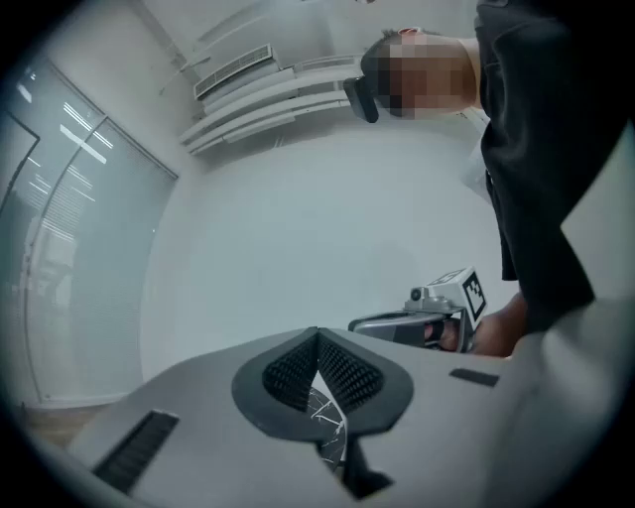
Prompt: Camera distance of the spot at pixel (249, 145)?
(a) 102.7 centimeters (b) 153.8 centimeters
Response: (b) 153.8 centimeters

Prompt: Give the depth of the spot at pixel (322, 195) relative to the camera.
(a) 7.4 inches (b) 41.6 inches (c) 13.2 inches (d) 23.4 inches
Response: (b) 41.6 inches

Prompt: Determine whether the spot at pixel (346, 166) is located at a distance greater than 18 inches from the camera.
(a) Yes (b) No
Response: (a) Yes

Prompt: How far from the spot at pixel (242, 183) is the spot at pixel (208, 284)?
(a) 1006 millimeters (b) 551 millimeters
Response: (a) 1006 millimeters

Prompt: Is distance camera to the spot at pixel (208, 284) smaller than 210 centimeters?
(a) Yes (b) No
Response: (a) Yes

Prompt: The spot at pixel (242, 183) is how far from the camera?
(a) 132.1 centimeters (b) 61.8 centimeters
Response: (a) 132.1 centimeters

